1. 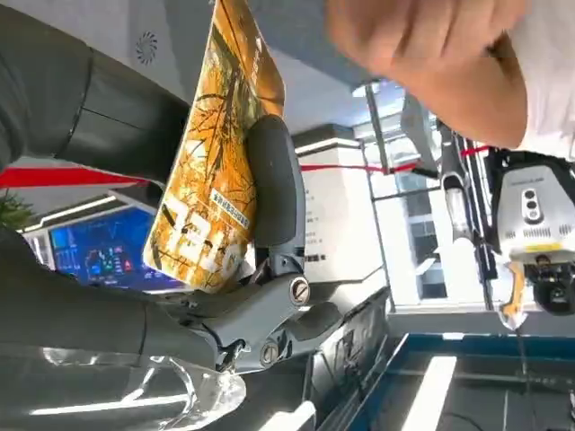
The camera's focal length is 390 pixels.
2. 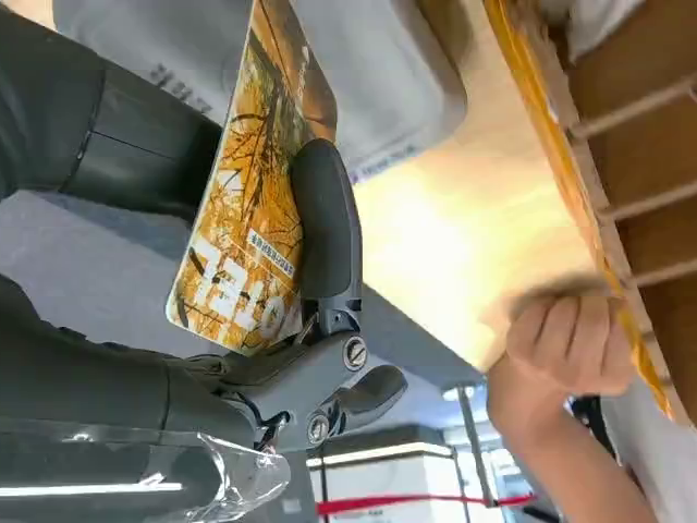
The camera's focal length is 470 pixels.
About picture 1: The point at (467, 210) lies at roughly 1.80 meters from the camera.
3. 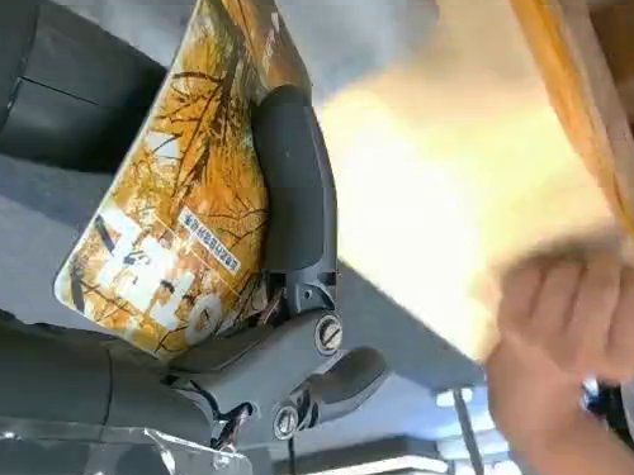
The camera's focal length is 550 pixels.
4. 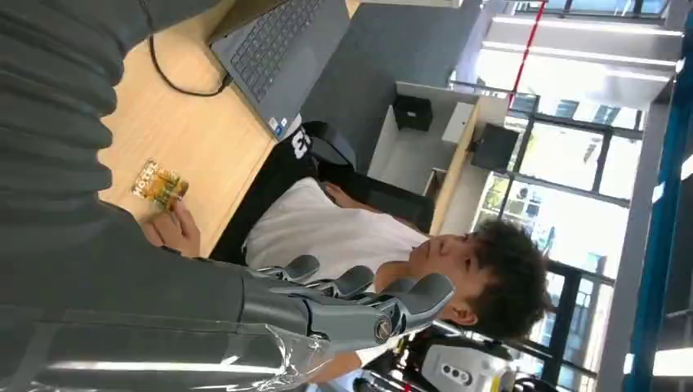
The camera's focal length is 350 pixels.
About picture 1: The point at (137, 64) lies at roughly 1.15 meters from the camera.
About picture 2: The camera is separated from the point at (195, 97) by 0.16 meters.
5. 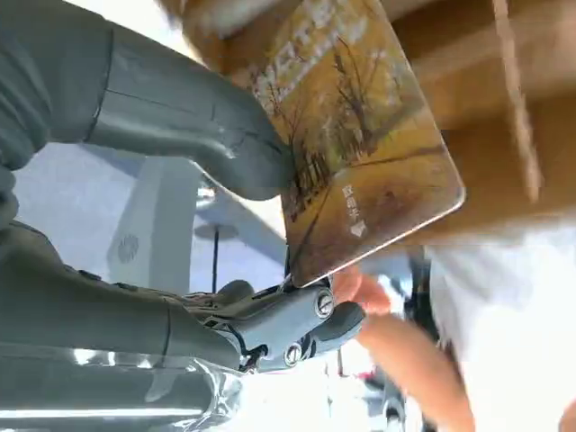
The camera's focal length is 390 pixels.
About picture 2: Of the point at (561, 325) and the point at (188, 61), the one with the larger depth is the point at (561, 325).
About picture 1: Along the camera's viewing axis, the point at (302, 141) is 5.60 meters out.
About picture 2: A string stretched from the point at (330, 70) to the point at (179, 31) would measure 0.05 meters.
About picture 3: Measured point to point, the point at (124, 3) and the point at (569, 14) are 0.11 meters apart.
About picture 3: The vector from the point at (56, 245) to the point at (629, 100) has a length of 1.79 meters.
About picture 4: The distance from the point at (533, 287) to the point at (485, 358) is 0.99 meters.
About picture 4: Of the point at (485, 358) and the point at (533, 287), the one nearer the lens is the point at (533, 287).
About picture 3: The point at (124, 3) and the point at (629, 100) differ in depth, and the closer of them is the point at (629, 100).
